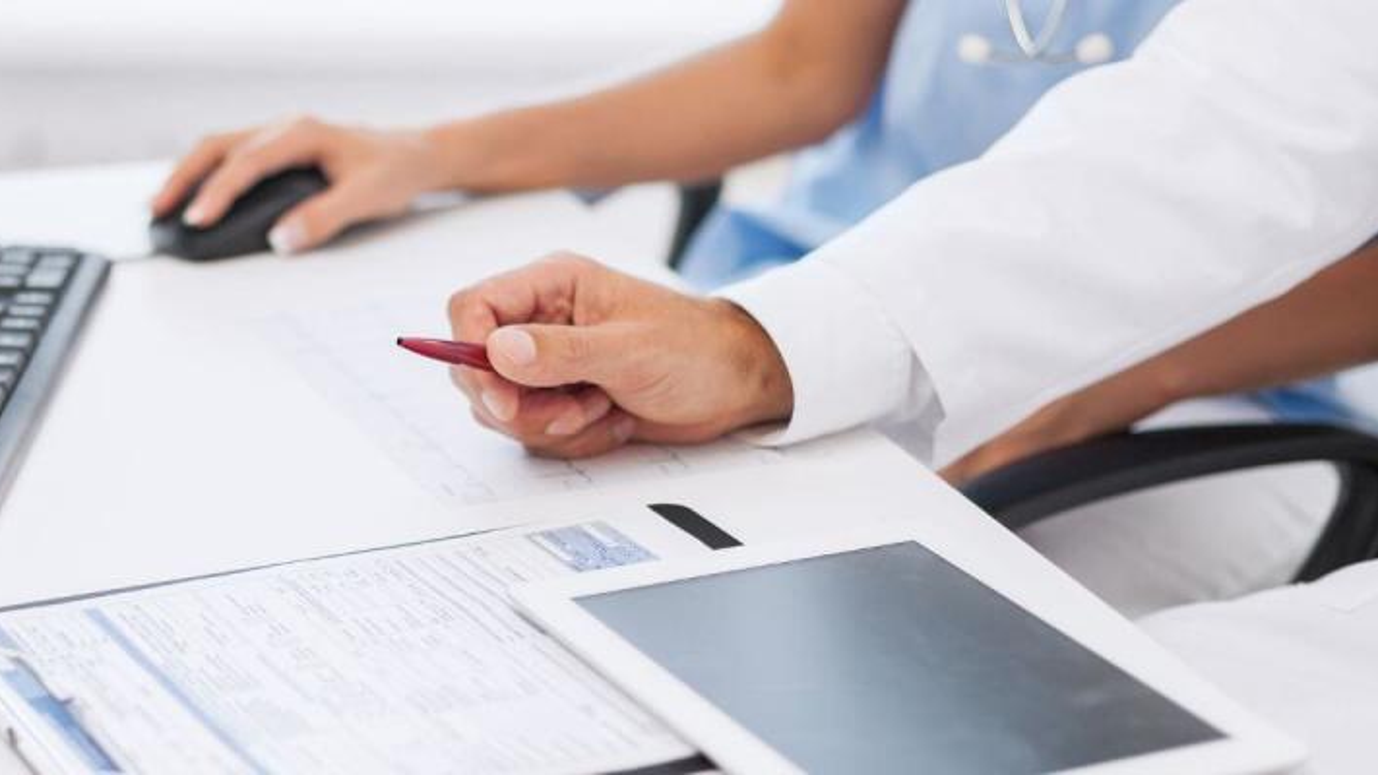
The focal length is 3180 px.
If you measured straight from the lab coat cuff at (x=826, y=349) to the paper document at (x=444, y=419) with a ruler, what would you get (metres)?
0.19 meters

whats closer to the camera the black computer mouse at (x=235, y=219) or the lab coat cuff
the lab coat cuff

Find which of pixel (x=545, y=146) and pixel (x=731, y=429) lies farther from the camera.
pixel (x=545, y=146)

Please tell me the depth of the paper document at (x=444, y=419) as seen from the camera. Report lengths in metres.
1.58 meters

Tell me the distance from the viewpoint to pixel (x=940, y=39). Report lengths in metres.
2.01 meters

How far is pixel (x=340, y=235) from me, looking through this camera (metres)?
1.90 meters

